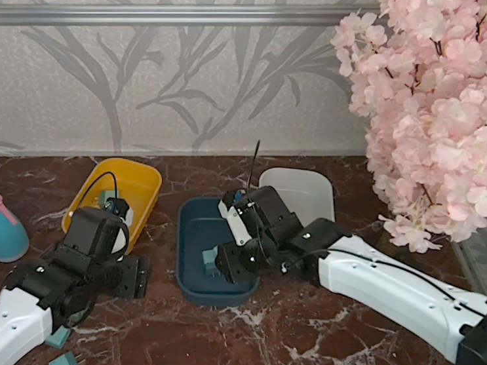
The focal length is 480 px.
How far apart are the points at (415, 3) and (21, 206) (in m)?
0.897
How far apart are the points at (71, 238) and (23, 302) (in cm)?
10.8
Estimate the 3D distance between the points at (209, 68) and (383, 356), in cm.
69.1
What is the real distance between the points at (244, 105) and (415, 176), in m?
0.595
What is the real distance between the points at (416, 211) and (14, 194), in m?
0.878
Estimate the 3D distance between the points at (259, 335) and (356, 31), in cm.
56.5
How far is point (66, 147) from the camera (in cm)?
125.2
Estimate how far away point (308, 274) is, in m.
0.618
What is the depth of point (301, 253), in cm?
60.9
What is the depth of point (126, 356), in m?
0.903
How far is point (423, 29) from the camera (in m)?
0.600
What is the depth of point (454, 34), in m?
0.656
